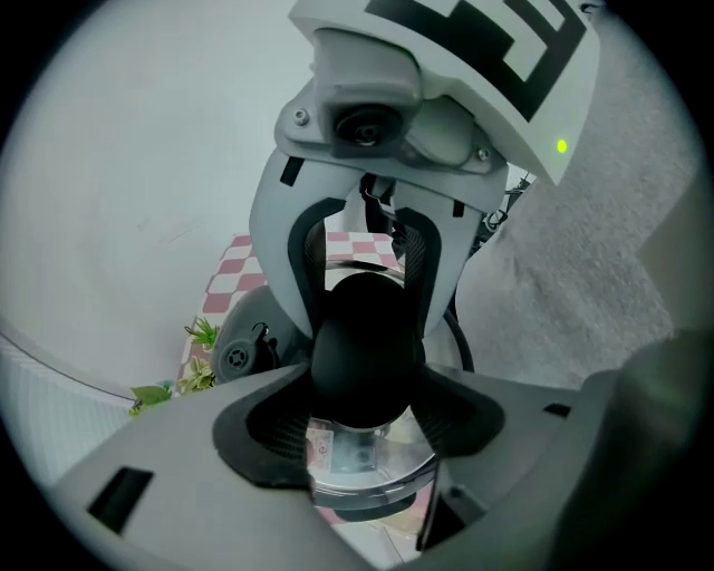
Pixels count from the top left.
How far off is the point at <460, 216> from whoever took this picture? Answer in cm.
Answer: It's roughly 8.3 centimeters from the lens.
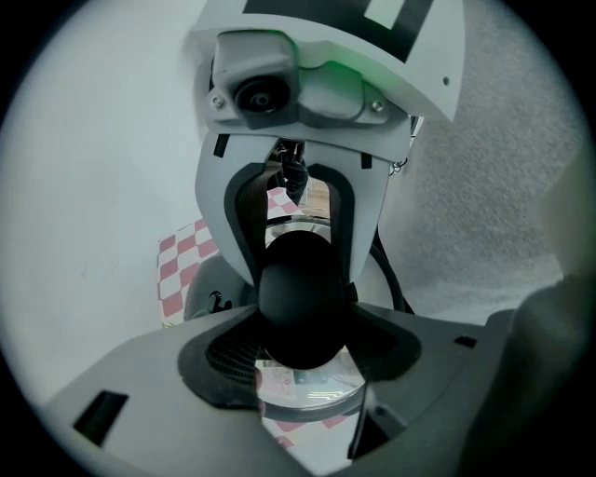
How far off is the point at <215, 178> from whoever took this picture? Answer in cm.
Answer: It's roughly 8.1 centimeters from the lens.
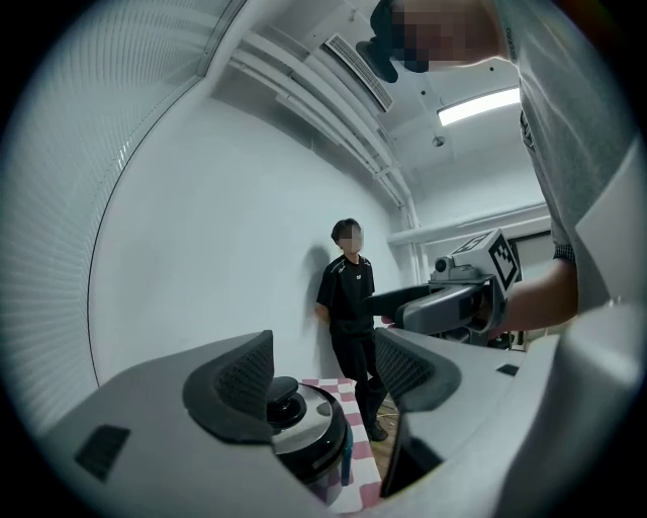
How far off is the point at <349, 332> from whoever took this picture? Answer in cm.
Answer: It's roughly 101.1 centimeters from the lens.
